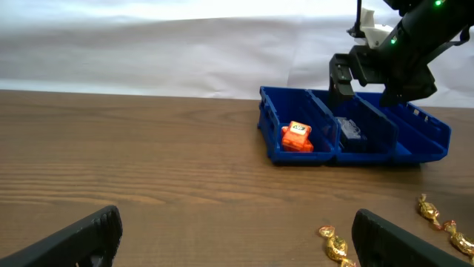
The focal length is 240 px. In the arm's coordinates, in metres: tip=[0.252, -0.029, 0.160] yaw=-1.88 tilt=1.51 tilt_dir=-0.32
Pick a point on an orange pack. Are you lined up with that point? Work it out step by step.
Orange pack: at (295, 133)
Going straight down, the gripper lands: below the image
Offset right in the image ≈ 0.100 m
Offset up in the image ≈ 0.293 m
Image right, in the arm's axes = (cos(yaw), sin(yaw)) = (cos(-1.88), sin(-1.88)) = (-0.304, -0.953)
Image up, in the arm's axes = (-sin(yaw), cos(yaw)) = (0.953, -0.304)
Move = offset right · image right + offset up · image up = 0.100 · (-0.304, -0.953) + 0.293 · (0.953, -0.304) = (0.249, -0.184) m
Goal = tip + move = (0.252, -0.029) + (0.249, -0.184) = (0.501, -0.213) m
Distance to move = √(0.249² + (-0.184)²) = 0.310 m
Lined up (within 0.02 m)? 0.310 ≥ 0.02, so no
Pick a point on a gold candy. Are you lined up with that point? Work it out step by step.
Gold candy: at (336, 244)
Going straight down, the gripper lands: below the image
Offset right in the image ≈ 0.127 m
Offset up in the image ≈ 0.115 m
Image right, in the arm's axes = (cos(yaw), sin(yaw)) = (cos(-1.88), sin(-1.88)) = (-0.304, -0.953)
Image up, in the arm's axes = (-sin(yaw), cos(yaw)) = (0.953, -0.304)
Move = offset right · image right + offset up · image up = 0.127 · (-0.304, -0.953) + 0.115 · (0.953, -0.304) = (0.071, -0.156) m
Goal = tip + move = (0.252, -0.029) + (0.071, -0.156) = (0.323, -0.185) m
Distance to move = √(0.071² + (-0.156)²) = 0.171 m
Lined up (within 0.02 m)? 0.171 ≥ 0.02, so no
